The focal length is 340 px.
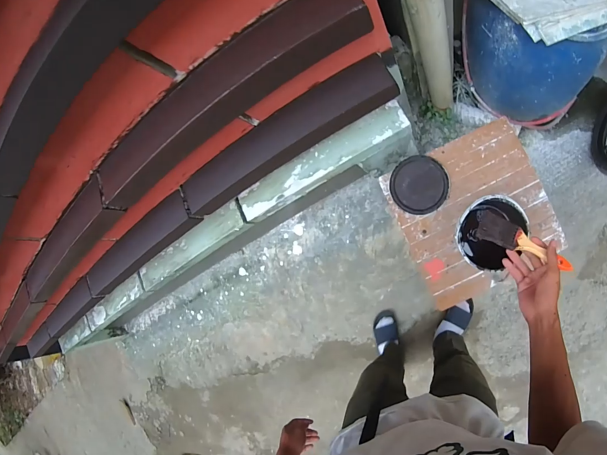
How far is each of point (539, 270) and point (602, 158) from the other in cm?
94.2

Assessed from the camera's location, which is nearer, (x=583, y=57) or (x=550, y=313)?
(x=550, y=313)

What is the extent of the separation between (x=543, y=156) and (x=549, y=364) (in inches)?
45.60

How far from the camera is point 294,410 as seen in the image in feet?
5.19

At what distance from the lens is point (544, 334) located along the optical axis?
426 millimetres

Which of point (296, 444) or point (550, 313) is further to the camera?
point (296, 444)

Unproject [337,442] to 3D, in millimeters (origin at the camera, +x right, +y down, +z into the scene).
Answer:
(48, 413, 557)

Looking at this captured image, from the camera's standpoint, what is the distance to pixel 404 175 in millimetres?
980

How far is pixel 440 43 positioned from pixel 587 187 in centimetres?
98.4

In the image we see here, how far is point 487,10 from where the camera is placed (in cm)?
67.5

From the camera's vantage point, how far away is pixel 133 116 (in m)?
0.55

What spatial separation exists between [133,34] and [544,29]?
76.5 cm

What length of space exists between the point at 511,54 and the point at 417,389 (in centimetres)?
139.8

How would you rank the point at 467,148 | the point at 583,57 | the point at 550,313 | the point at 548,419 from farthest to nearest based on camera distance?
the point at 467,148 → the point at 583,57 → the point at 550,313 → the point at 548,419

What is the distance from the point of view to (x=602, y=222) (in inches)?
41.66

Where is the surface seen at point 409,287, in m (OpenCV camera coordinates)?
(0.452, 0.262, 1.410)

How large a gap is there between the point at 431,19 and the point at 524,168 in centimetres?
52.4

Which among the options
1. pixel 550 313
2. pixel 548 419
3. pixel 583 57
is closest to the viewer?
pixel 548 419

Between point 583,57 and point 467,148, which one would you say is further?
point 467,148

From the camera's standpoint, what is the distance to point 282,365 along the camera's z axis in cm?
164.5

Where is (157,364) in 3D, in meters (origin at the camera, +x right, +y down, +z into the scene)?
(-1.021, 0.904, 2.021)

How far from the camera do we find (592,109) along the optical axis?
1.08 metres

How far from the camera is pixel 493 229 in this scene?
518mm
